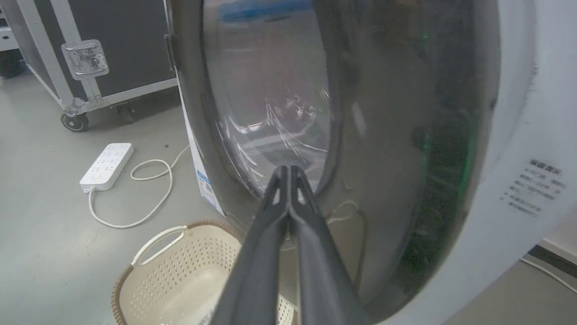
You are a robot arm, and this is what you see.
the spot at pixel <145, 89> distance from lens (centimeters)	104.3
depth to the spot at pixel <60, 212> (centimeters)	69.1
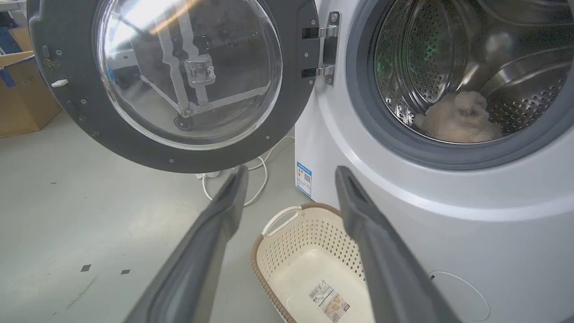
the spot at pixel <289, 187> distance from lens (centimeters)	81.5
depth to the spot at pixel <45, 178> (centimeters)	89.0
